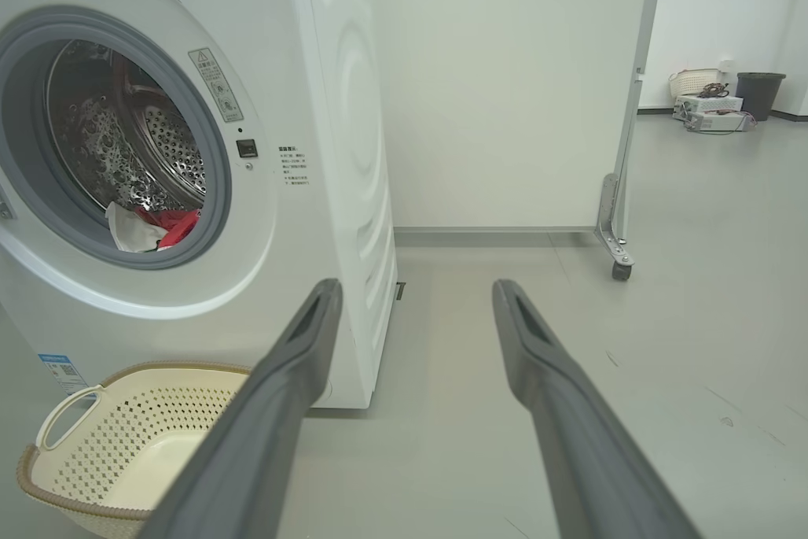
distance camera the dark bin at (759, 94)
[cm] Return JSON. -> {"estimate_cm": 221.7}
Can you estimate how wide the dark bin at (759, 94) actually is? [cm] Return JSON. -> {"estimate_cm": 23.3}
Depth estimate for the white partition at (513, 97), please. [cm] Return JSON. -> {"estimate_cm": 92.4}
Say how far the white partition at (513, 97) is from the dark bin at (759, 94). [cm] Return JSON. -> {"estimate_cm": 237.5}
